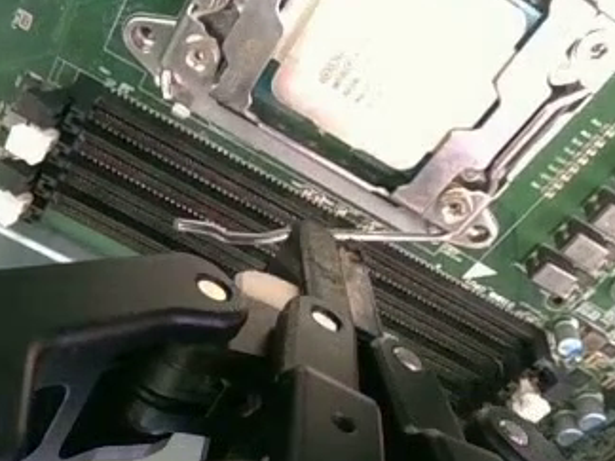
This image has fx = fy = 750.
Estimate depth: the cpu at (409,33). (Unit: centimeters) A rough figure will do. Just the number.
16
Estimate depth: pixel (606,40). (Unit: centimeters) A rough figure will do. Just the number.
16
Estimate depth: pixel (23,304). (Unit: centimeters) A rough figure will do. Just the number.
9
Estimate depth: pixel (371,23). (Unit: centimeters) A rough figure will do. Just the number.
16
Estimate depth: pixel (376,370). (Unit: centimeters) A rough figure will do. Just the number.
12
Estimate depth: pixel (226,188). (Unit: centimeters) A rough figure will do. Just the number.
19
